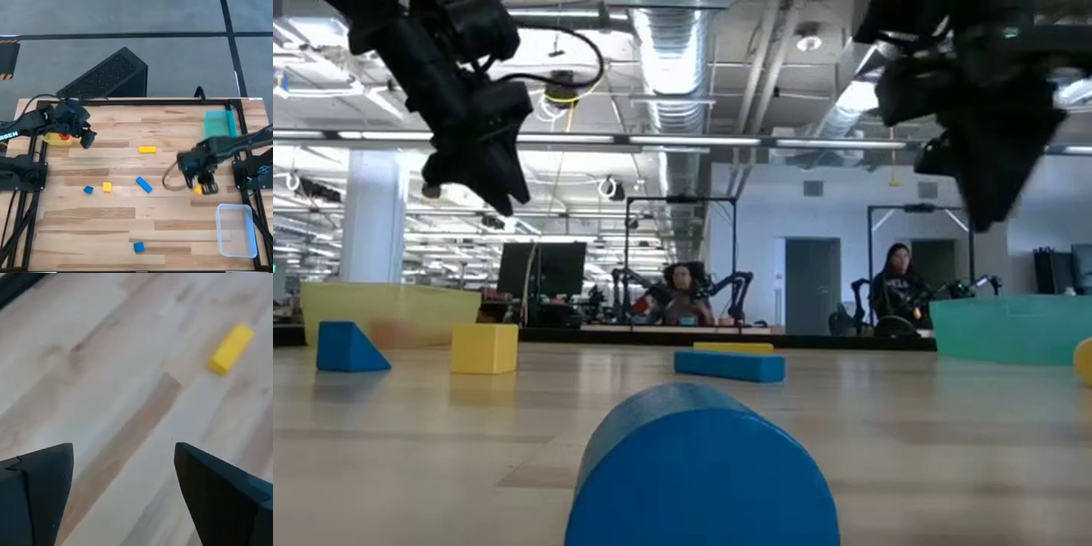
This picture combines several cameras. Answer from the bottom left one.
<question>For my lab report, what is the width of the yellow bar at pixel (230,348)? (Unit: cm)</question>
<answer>about 2.6 centimeters</answer>
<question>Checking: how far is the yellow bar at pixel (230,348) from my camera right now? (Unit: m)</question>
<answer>about 0.304 meters</answer>
